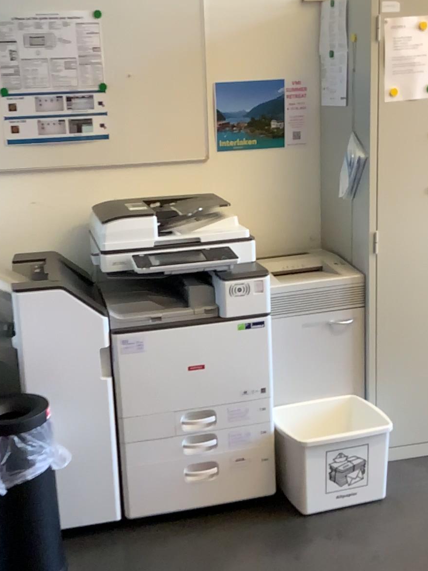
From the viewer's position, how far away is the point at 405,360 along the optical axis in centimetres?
321

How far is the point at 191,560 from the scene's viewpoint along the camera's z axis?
2.65 metres

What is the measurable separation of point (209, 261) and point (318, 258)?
0.78 meters

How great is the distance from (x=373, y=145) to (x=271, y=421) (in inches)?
43.9

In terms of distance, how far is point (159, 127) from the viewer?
323 cm

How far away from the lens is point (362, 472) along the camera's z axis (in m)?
2.94

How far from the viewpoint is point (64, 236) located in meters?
3.25

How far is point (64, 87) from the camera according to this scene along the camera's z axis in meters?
3.09

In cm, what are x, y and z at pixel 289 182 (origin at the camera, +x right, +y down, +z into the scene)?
(34, -46, 343)

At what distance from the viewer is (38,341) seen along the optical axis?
262cm

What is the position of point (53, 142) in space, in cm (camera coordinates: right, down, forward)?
(-66, -59, 313)

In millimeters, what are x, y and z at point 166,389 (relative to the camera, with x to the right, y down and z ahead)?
(-172, 373, 2774)

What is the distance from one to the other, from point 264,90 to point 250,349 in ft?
3.87

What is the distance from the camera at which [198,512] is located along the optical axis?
2917mm

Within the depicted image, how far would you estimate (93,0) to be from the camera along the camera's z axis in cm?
303

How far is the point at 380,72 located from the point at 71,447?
5.82ft
